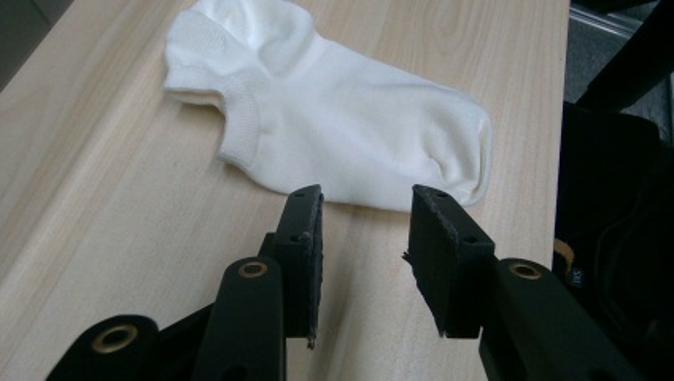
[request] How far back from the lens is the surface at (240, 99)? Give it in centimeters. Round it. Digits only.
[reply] 15
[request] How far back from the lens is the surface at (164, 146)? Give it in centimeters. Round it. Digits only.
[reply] 15
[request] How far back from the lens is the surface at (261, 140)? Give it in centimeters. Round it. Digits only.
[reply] 15
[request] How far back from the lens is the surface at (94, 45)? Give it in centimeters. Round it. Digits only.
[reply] 16
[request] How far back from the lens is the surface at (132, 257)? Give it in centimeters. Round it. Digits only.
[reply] 13
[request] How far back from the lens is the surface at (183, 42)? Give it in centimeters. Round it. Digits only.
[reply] 15
